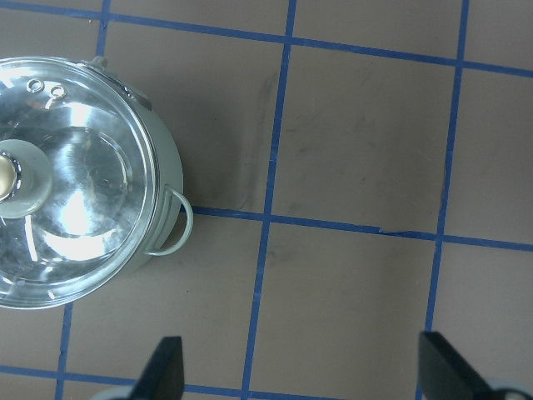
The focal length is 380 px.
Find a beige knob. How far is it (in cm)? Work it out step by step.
Position in the image: (8, 174)
Endpoints: (8, 157), (8, 196)
Size in the image = 196 - 157 = 39 px
Real size ≈ 3.1 cm
Distance from the camera = focal length * real size / size in the image = 380 * 3.1 / 39 = 30.2 cm
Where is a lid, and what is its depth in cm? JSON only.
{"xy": [78, 171], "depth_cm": 44.5}
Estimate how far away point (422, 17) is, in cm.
51.5
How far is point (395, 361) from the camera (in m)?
0.52
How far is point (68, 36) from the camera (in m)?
0.49
